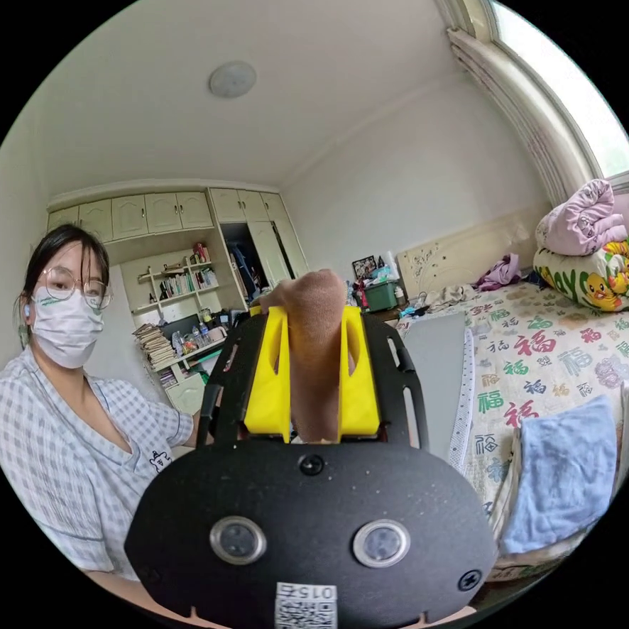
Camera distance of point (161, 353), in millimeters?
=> 1597
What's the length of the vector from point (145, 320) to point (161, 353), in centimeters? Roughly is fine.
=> 70
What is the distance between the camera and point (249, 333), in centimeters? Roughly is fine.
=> 9
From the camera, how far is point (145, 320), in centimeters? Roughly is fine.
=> 191
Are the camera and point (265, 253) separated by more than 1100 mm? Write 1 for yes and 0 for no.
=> 1
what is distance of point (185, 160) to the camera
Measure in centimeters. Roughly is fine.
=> 158
